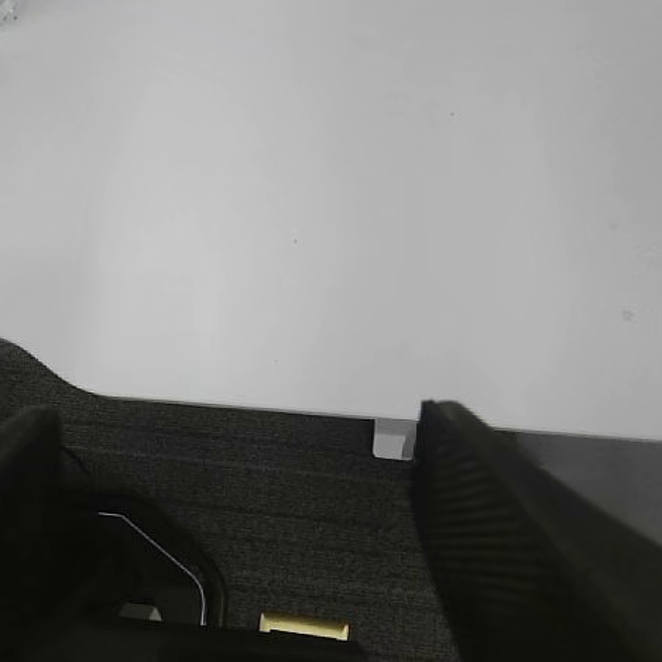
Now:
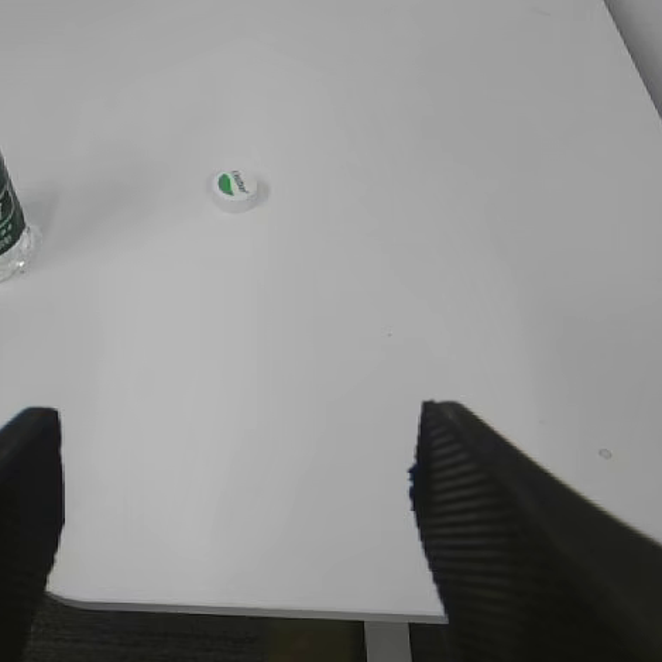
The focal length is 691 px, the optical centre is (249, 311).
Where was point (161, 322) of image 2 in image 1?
[182, 91]
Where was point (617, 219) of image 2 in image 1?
out of view
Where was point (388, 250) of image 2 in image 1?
out of view
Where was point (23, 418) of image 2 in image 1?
on the gripper
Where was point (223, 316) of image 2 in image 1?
[255, 86]
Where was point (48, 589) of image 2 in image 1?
[72, 383]
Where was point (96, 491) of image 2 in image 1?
[116, 288]
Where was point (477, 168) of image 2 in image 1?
out of view
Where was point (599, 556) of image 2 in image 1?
on the gripper
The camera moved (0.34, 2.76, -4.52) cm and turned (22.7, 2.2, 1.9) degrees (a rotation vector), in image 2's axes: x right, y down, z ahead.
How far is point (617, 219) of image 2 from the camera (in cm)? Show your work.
In image 1: out of view, so can't triangulate
Depth by eye ≈ 46.4 cm
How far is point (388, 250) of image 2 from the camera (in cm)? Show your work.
In image 1: out of view, so can't triangulate
Depth by eye ≈ 44.5 cm
